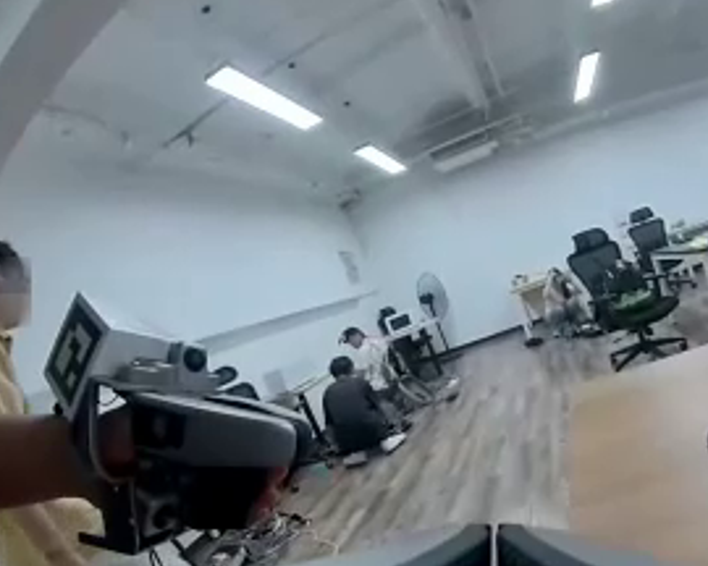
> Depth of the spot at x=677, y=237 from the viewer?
Approx. 3.56 m.
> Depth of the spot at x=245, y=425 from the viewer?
Approx. 0.21 m.
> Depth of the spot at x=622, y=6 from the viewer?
Approx. 2.97 m.
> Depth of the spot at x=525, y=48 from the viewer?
Approx. 3.72 m.
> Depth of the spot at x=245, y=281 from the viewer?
Approx. 4.21 m.
